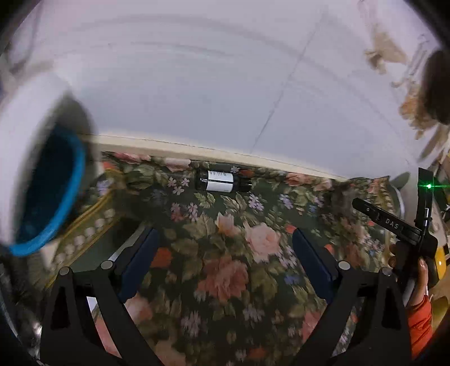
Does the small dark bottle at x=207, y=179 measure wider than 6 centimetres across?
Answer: No
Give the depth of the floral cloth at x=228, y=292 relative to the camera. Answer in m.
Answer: Roughly 0.169 metres.
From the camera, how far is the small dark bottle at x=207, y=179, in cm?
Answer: I'd say 22.8 centimetres.
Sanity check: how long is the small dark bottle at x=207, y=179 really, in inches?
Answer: It measures roughly 3.1 inches.
